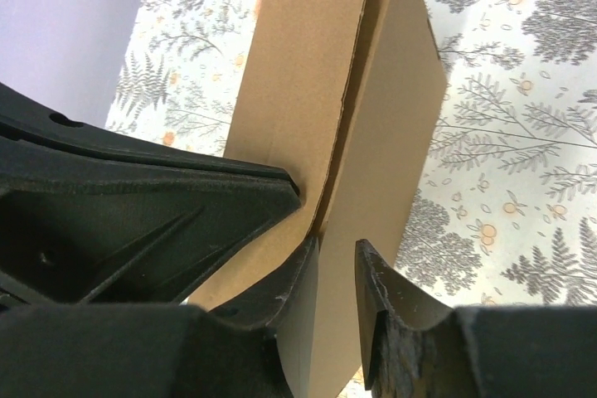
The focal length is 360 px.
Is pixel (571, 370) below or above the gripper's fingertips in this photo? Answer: below
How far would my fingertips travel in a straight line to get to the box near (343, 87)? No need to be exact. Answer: ~6 cm
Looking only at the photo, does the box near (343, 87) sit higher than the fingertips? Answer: yes
